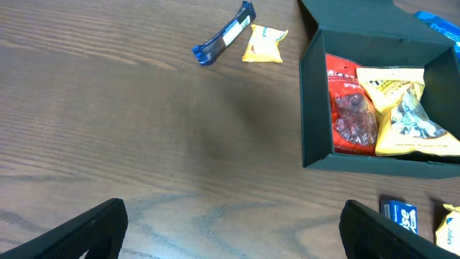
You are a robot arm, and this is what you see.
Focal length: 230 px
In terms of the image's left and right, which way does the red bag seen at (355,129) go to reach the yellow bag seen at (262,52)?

Left

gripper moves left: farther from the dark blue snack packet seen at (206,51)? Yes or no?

No

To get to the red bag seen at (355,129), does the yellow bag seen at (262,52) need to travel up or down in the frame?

Down

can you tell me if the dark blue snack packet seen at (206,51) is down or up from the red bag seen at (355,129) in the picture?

Up

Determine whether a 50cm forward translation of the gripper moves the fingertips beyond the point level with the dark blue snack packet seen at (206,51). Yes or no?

Yes

